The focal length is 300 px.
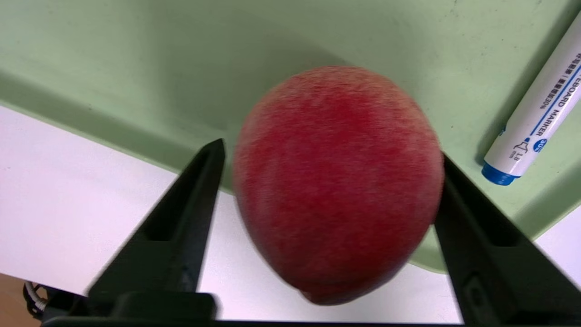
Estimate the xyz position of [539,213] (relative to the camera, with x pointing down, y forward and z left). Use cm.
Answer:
(2.6, 15.5, -13.2)

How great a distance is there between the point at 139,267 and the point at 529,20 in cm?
15.4

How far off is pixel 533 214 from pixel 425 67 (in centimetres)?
10.7

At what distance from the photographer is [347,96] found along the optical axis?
3.07 inches

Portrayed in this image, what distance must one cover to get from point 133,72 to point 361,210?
4.31 inches

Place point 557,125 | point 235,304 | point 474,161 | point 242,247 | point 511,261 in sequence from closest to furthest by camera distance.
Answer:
point 511,261 < point 557,125 < point 474,161 < point 242,247 < point 235,304

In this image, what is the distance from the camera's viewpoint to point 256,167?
3.12 inches

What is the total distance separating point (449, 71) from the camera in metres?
0.121

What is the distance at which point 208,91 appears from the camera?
126 mm

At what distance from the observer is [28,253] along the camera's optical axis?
7.15 inches

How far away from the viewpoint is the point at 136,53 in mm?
118

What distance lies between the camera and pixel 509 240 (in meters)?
0.075

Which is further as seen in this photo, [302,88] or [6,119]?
[6,119]

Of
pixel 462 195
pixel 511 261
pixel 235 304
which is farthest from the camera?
pixel 235 304

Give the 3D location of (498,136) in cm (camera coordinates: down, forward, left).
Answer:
(-1.3, 13.0, -9.2)

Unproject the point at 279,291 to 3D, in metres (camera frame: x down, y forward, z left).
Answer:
(0.085, 0.198, 0.009)

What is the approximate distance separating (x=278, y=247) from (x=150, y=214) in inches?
1.45

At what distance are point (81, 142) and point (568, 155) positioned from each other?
0.772ft

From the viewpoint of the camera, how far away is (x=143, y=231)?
0.076m

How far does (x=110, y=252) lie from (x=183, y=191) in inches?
4.97

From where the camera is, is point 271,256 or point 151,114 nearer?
point 271,256

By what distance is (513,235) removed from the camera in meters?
0.075

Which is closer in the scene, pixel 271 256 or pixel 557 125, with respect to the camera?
pixel 271 256
